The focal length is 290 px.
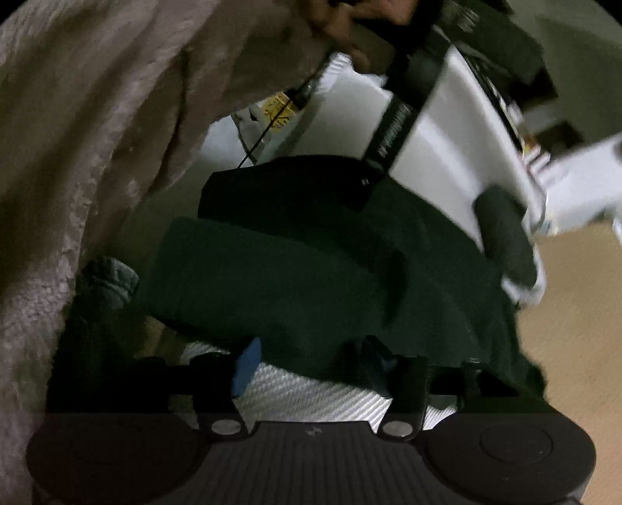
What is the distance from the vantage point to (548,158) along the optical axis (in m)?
0.740

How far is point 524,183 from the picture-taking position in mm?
519

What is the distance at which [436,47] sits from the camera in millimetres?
132

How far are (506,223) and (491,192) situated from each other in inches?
3.87

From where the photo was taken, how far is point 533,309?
536 millimetres

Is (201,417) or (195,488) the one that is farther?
(201,417)

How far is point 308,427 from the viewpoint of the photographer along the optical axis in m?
0.054

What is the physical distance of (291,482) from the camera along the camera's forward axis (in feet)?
0.130

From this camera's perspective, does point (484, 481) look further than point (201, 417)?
No

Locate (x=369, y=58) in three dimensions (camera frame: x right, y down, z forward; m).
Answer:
(0.038, -0.144, 0.153)

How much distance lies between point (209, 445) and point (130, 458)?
0.054 feet

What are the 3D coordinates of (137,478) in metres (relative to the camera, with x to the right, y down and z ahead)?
(-0.030, 0.035, 0.034)

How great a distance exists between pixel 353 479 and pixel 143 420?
45 mm

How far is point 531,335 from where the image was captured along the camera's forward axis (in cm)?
50.3

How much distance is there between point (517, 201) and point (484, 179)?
0.099 m

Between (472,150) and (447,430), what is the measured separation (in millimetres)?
659

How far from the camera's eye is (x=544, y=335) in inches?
18.99

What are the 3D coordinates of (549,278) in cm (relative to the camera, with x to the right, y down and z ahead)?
(59.4, 1.0, 55.0)

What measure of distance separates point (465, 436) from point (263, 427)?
42 mm

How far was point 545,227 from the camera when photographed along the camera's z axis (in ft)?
1.901
